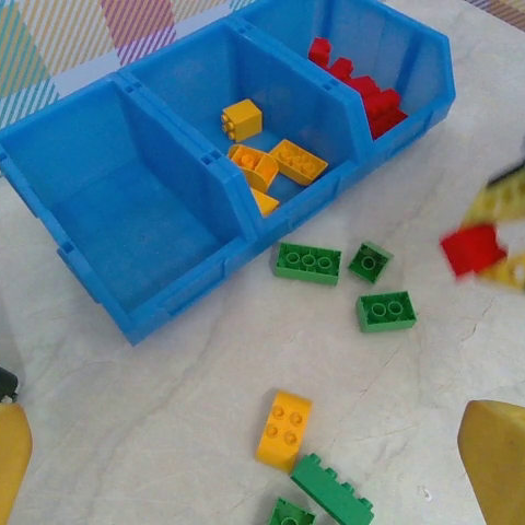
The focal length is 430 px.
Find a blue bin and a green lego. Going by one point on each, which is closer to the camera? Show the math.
Blue bin: at (123, 168), depth ~ 53.2 cm
Green lego: at (385, 312), depth ~ 40.7 cm
Compare the depths: 40.7 < 53.2
Closer to the camera: green lego
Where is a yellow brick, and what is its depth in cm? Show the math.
Position in the image: (279, 447)
Edge pixels: (272, 466), (296, 396)
Apparent size = sqrt((296 - 272)**2 + (466 - 396)**2) = 74 px
Real size ~ 6.0 cm
Distance = focal length * real size / apparent size = 430 * 6.0 / 74 = 34.9 cm
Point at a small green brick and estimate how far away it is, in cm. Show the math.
Position in the image: (371, 259)
Edge pixels: (360, 277), (378, 247)
Apparent size = sqrt((378 - 360)**2 + (277 - 247)**2) = 35 px
Real size ~ 3.5 cm
Distance = focal length * real size / apparent size = 430 * 3.5 / 35 = 43.0 cm
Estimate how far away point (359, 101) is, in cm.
43.0
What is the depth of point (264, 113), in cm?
54.1
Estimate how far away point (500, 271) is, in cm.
27.4
